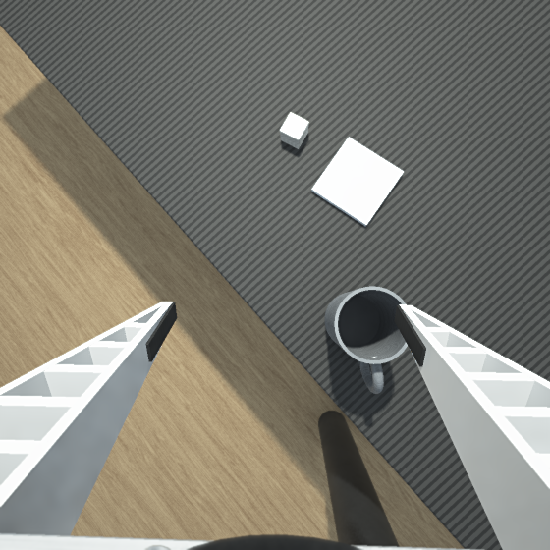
the cube at (294, 131) distance (gripper tips):
33.5 cm
Camera frame vertical offset sign from the tool axis for the mug at (366, 330):
Down
finger-to-tile at (357, 181) gap:
32.7 cm
the mug at (366, 330) lateral position vs fingertips:
Right: 9.8 cm
pixel (309, 265) offset from the jaw tips along pointing direction:
27.4 cm
pixel (128, 136) left/right of gripper:
Left
pixel (242, 72) side relative to gripper (left/right):
Left
